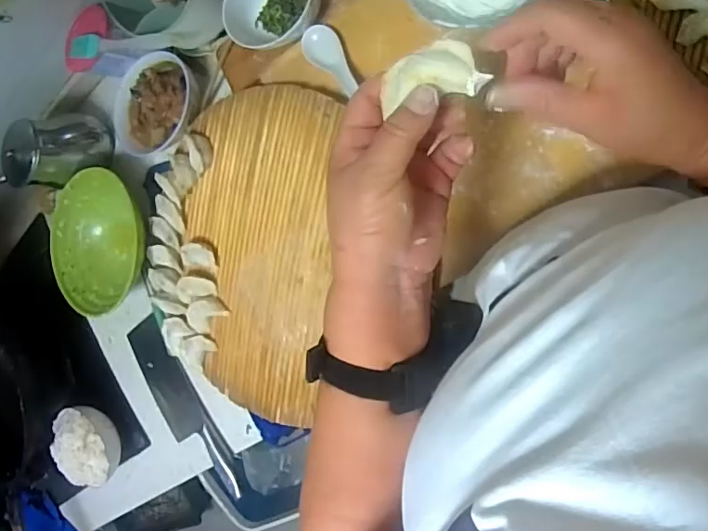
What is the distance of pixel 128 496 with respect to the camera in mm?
880

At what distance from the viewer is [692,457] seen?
150 mm

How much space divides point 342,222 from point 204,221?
414mm

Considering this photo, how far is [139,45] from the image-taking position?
0.649 metres

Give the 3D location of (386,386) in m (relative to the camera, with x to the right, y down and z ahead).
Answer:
(0.019, 0.074, 0.345)

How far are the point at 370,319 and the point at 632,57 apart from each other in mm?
206

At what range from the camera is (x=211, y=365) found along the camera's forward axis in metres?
0.743

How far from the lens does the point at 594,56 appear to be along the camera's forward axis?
25.2cm

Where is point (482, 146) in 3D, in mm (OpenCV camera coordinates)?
(122, -118, 541)

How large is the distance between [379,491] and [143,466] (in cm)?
64.2

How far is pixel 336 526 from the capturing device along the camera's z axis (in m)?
0.356

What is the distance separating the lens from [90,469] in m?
0.774

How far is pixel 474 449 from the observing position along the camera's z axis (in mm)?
239

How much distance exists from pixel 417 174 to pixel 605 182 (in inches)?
9.41

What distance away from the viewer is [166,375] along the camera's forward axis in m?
0.798

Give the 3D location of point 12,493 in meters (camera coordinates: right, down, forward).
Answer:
(-0.592, 0.341, 0.775)

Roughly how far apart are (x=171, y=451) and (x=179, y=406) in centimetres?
7.6
